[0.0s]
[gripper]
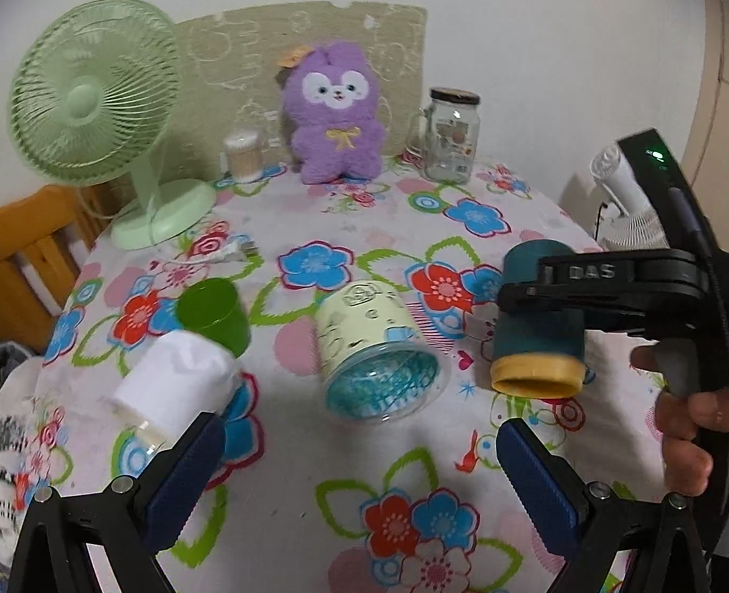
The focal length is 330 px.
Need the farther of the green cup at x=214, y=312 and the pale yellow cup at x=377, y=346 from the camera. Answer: The green cup.
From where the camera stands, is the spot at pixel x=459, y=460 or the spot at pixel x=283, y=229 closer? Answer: The spot at pixel x=459, y=460.
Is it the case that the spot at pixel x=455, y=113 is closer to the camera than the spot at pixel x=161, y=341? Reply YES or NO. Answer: NO.
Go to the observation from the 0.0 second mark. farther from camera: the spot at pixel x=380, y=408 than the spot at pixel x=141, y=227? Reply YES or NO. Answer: NO.
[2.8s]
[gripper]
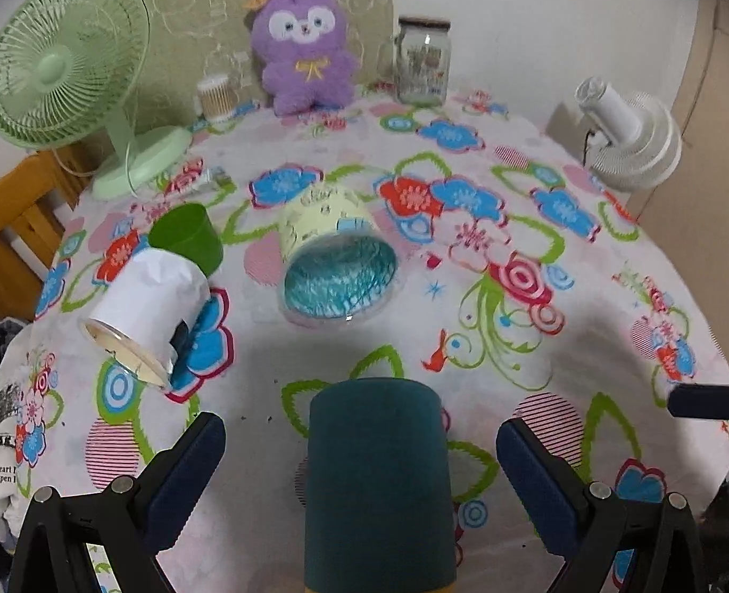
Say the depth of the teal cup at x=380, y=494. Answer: 10 cm.
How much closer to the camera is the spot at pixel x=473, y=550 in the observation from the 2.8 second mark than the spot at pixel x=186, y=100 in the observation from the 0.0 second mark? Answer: 25 cm.
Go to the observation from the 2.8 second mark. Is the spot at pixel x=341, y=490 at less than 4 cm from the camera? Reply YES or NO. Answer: NO.
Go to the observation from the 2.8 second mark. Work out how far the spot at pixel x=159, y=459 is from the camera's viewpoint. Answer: 7 cm.
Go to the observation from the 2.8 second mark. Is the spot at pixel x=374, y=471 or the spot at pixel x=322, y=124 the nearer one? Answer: The spot at pixel x=374, y=471.
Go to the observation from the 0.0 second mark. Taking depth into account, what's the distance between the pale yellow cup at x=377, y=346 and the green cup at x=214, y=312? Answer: 13 cm.
